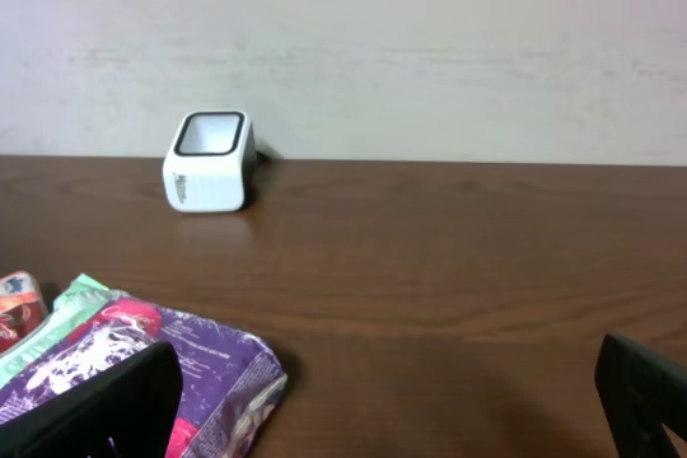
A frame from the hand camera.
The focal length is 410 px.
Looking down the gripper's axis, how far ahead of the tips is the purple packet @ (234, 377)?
The purple packet @ (234, 377): 95mm.

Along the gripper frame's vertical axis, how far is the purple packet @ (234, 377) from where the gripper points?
Move 93mm down.

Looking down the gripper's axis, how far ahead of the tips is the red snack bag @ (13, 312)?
The red snack bag @ (13, 312): 175mm.

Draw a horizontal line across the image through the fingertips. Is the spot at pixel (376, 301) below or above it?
The spot at pixel (376, 301) appears above the fingertips in the image.

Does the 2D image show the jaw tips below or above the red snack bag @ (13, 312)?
In the 2D image, the jaw tips are below the red snack bag @ (13, 312).

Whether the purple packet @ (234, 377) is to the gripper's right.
no

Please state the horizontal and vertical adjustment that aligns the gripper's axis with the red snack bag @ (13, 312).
Go 274mm left and 112mm down.

